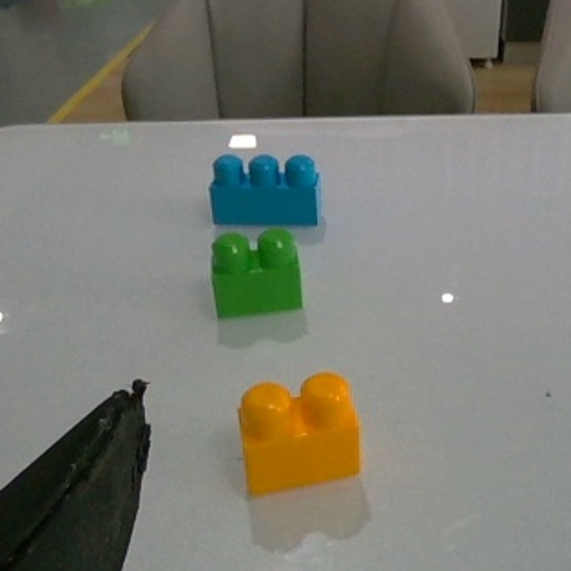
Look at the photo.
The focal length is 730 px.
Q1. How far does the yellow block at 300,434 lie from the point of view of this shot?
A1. 38.2 cm

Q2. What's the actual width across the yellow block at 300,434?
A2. 6.4 cm

